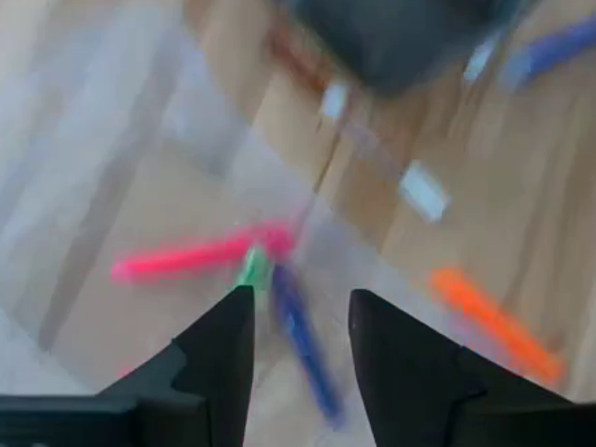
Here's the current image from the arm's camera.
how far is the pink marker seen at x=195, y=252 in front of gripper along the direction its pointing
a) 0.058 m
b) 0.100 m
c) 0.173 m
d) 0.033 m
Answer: b)
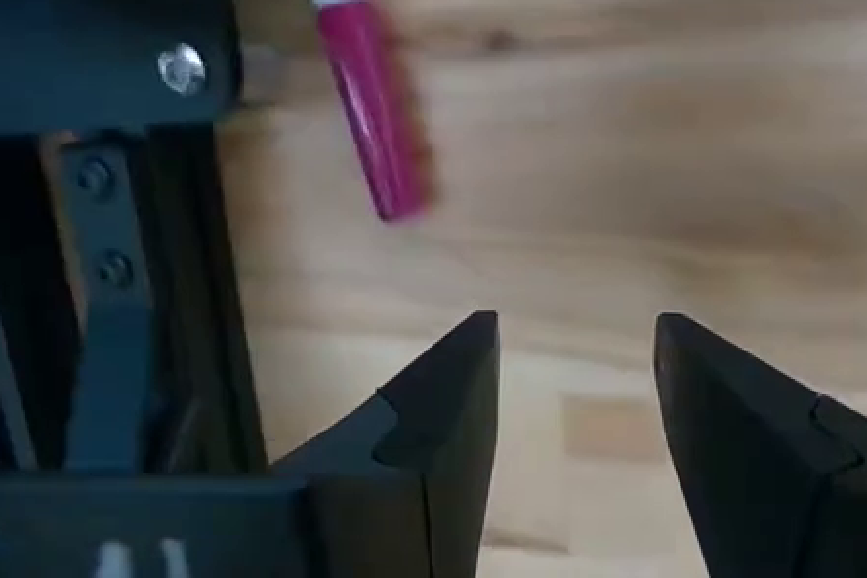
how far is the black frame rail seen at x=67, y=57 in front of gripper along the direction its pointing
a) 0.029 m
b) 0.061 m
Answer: a)
